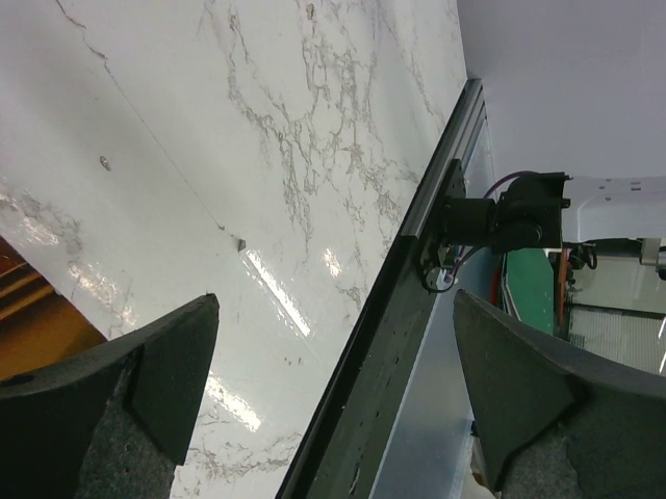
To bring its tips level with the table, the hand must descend 0.097 m.
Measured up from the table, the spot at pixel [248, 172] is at 0.000 m.
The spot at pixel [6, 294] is 0.033 m above the table.
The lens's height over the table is 0.175 m.
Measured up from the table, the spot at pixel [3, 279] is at 0.033 m.
